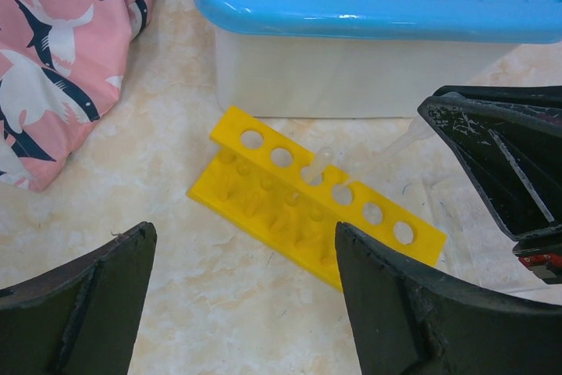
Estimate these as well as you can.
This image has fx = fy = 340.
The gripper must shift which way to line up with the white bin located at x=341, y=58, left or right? right
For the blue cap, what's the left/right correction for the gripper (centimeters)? right by 19.0 cm
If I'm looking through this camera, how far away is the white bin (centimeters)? 30.2 cm
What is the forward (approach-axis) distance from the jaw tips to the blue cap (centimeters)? 18.3 cm
